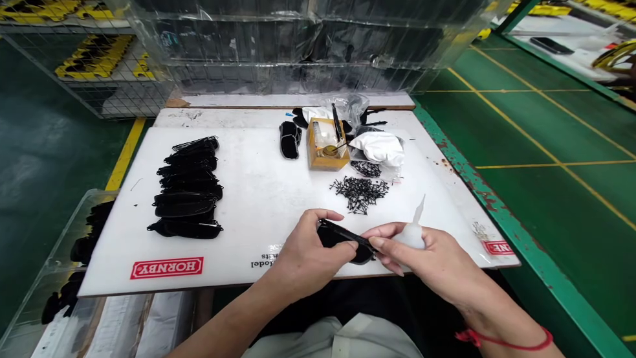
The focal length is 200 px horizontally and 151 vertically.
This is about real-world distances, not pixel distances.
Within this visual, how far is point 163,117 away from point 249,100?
0.659ft

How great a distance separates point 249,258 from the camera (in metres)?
0.255

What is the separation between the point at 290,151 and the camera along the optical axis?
384 millimetres

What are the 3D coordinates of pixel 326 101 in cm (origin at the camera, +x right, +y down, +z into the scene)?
(1.7, -23.3, 47.4)

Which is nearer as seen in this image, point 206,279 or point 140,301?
point 206,279

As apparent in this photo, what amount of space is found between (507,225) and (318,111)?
446 millimetres

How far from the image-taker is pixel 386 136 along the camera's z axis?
1.259 ft

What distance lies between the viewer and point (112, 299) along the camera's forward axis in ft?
1.616

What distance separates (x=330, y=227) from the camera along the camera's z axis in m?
0.234

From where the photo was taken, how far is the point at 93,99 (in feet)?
3.559

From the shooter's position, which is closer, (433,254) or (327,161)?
(433,254)

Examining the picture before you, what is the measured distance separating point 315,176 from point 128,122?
1779 millimetres

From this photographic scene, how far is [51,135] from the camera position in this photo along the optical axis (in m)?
1.147

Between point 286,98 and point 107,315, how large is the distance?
3.113ft

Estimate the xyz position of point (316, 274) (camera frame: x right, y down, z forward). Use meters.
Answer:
(-0.002, 0.111, 0.173)

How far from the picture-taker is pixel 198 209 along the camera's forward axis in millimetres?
251

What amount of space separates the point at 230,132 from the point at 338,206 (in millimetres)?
292

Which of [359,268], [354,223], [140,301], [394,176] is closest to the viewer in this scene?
[359,268]

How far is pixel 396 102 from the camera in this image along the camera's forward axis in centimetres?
54.6

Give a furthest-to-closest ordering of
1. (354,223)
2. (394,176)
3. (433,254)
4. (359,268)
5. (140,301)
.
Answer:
(140,301) → (394,176) → (354,223) → (359,268) → (433,254)

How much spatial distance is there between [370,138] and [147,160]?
40.2 cm

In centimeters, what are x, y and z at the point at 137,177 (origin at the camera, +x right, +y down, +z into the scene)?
(-30.1, -0.3, 29.4)

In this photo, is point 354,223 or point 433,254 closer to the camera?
point 433,254
